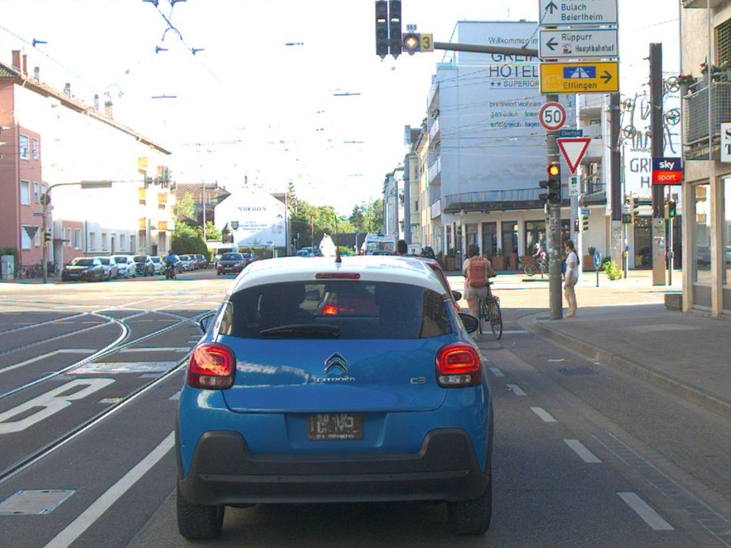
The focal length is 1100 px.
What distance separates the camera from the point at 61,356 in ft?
54.3

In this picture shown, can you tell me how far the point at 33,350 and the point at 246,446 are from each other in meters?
13.0

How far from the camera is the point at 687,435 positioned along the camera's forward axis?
9.06 metres

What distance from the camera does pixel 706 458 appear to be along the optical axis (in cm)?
807

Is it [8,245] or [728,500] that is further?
[8,245]

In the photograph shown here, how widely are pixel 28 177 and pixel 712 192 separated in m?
59.4

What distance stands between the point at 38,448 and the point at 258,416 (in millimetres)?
3983

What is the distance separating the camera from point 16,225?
232 feet

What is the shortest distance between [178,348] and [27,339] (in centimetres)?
414

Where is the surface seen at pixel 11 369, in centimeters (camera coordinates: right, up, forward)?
(-458, -119, 1479)

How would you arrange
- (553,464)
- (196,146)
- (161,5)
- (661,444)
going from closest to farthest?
1. (553,464)
2. (661,444)
3. (161,5)
4. (196,146)

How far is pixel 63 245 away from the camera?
79.8 metres

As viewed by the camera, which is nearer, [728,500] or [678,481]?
[728,500]

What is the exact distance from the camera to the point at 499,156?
73.6 m

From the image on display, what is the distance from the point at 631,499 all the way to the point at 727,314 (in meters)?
14.6

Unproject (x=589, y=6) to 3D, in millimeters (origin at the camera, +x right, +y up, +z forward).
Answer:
(4723, 5381, 22816)

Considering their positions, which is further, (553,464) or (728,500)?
(553,464)

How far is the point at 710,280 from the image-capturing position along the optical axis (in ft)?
68.3

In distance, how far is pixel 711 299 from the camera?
70.8 ft

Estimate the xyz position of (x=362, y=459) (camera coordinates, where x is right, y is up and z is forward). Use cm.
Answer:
(-1, -88, 551)

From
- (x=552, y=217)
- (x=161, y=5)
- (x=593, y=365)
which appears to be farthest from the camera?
(x=552, y=217)

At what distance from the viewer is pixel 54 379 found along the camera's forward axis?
13723 millimetres

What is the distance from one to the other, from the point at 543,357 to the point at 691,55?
9069mm
